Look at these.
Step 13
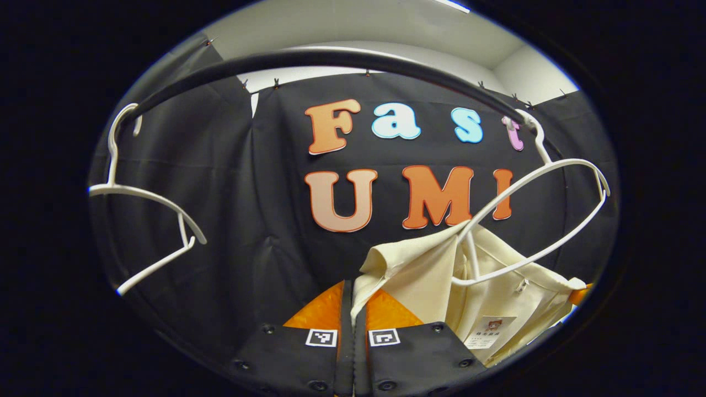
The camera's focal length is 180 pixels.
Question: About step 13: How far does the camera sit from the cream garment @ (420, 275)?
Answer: 15.0 centimetres

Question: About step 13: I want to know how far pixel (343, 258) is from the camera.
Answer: 81.5 centimetres

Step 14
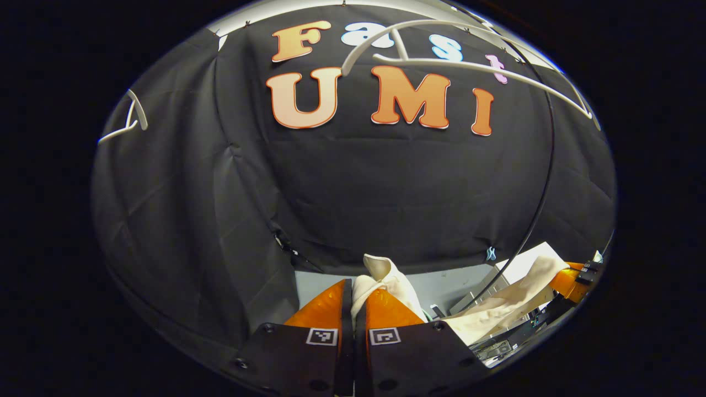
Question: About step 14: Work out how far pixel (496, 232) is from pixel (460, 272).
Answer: 41.1 centimetres

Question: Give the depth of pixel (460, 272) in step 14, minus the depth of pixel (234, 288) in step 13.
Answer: 47.7 centimetres

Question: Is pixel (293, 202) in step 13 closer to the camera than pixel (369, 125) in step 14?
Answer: no

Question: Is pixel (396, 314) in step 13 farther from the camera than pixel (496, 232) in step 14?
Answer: no

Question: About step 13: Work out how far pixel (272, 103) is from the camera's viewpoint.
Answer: 82.8 centimetres

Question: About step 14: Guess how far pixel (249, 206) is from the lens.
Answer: 76.6 centimetres

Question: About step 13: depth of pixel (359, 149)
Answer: 80.3 centimetres

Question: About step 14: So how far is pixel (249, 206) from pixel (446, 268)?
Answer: 129.8 centimetres

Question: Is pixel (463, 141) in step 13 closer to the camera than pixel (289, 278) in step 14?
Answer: yes

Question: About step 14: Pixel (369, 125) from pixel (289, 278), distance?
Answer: 102.5 centimetres

